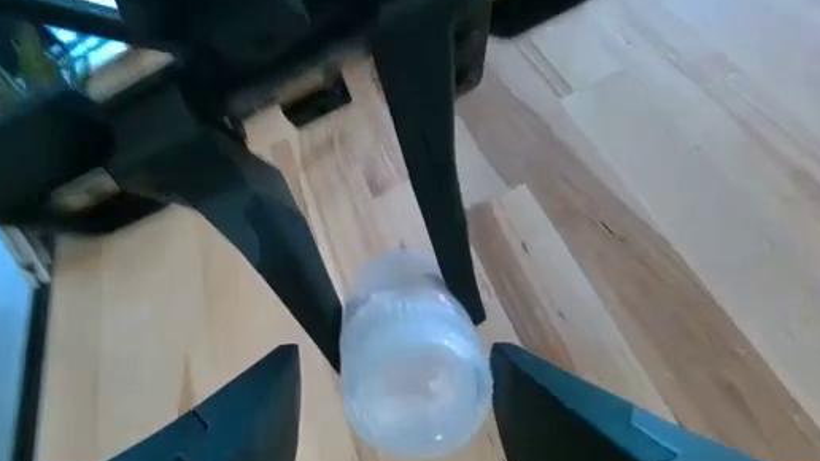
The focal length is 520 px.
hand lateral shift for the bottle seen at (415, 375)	0.4 cm to the right
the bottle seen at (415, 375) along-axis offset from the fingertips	0.8 cm
